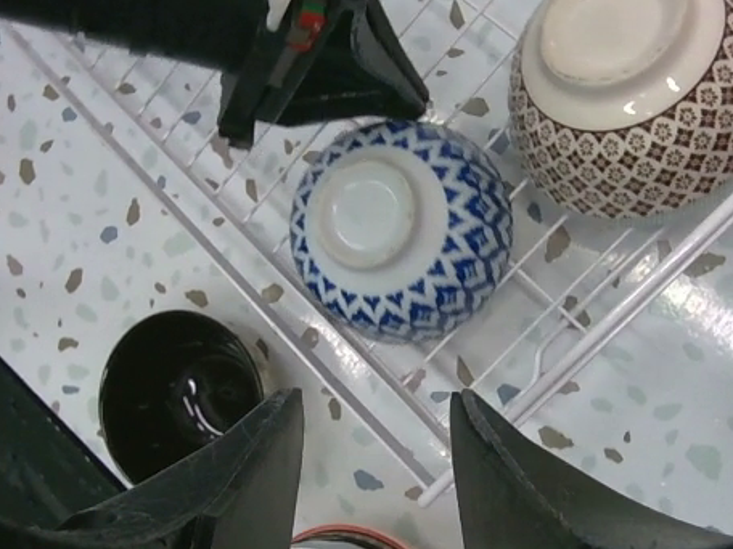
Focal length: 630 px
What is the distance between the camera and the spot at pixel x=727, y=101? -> 0.231 m
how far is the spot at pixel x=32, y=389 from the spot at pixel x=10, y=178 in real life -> 0.163 m
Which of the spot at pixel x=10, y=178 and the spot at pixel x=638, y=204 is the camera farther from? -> The spot at pixel x=10, y=178
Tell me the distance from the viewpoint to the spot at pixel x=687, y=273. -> 0.322 m
